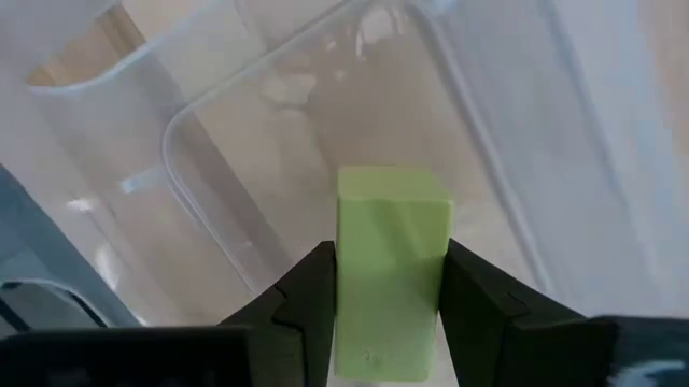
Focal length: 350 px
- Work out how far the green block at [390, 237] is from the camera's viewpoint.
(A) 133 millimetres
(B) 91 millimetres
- B
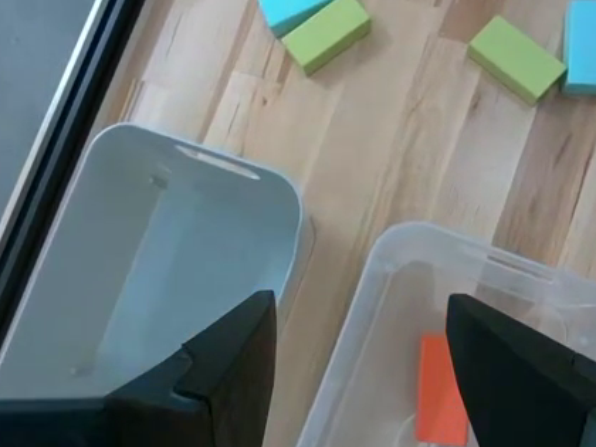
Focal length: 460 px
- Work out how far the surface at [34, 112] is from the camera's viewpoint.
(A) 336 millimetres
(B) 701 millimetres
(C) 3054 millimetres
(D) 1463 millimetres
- D
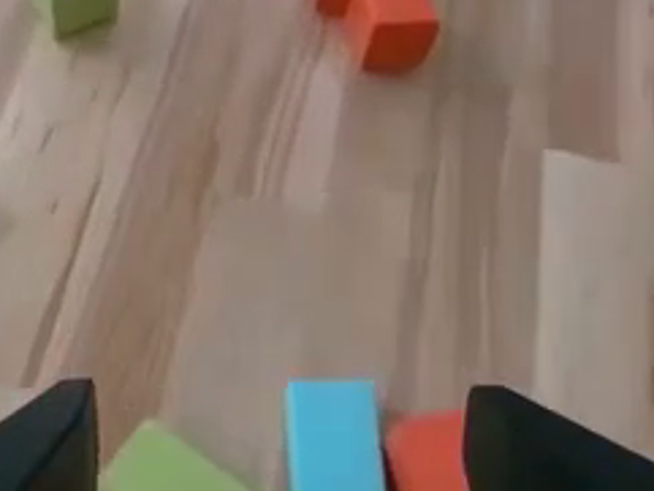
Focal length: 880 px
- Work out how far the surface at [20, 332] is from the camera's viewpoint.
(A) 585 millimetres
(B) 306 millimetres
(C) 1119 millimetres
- B
